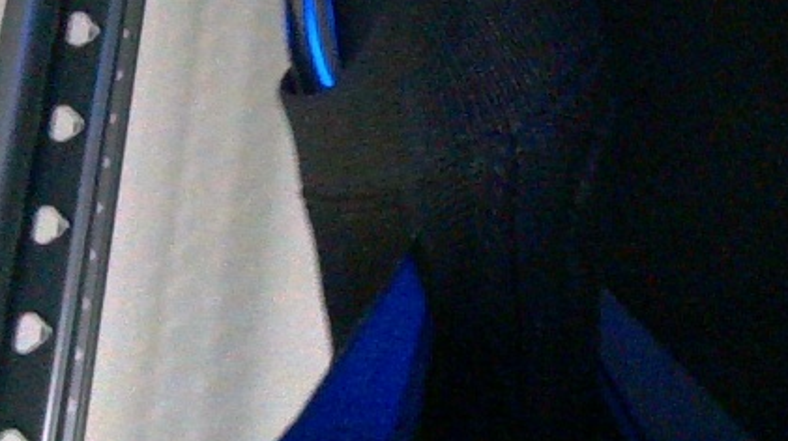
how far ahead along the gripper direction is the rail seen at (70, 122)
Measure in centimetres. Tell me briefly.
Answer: Approximately 27.2 cm.
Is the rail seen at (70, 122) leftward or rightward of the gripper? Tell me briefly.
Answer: Hmm, left.
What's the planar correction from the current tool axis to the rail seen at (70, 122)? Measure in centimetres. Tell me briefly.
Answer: It's 19.3 cm left and 14.1 cm down.
